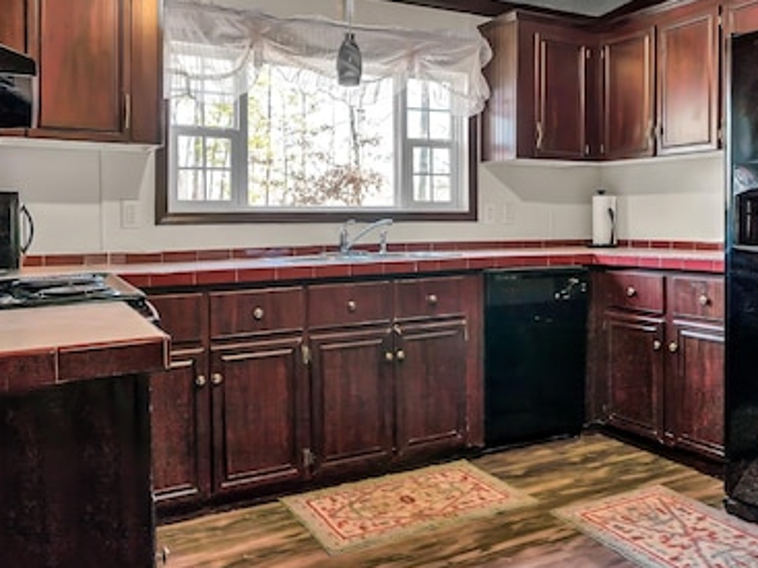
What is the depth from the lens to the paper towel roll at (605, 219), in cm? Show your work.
Edge pixels: (604, 192), (603, 247)
Physical span parallel to the image plane ≈ 32.2 cm
Apparent span = √((604 - 603)² + (247 - 192)²) = 55 px
Focal length ≈ 740 px
Depth = focal length · physical span / apparent span = 740 · 32.2 / 55 = 433.2 cm
